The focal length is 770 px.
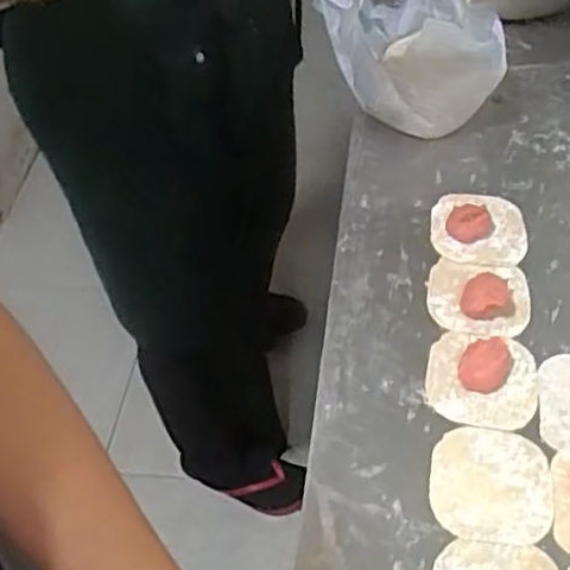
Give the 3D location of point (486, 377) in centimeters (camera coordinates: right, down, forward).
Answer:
(14.3, 6.5, 53.4)

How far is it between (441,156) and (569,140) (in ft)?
0.39

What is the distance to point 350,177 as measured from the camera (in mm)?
678

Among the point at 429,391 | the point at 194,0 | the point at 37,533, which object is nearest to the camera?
the point at 37,533

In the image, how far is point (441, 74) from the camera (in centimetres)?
65.1

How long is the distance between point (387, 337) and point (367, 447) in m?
0.09

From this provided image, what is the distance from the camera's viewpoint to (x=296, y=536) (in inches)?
49.22

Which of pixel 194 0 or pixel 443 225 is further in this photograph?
pixel 194 0

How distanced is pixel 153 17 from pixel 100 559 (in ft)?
1.67

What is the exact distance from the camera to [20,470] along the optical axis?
36.6 centimetres

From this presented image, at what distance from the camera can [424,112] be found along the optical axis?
2.182 ft

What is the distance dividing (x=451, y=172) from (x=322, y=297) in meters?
0.95

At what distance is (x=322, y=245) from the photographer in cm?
157.0

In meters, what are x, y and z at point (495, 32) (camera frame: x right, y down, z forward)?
(0.187, -0.224, 0.660)

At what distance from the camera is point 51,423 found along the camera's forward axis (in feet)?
1.24

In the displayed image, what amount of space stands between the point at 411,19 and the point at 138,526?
53.7 cm

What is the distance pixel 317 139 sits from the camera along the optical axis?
168.9 cm

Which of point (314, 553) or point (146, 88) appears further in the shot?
point (146, 88)

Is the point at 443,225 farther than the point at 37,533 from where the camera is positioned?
Yes

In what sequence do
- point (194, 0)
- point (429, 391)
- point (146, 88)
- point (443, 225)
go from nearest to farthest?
point (429, 391), point (443, 225), point (194, 0), point (146, 88)

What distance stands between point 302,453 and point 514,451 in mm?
868

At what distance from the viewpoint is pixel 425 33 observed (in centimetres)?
69.2

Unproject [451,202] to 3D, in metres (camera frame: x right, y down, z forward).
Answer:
(0.144, -0.071, 0.646)
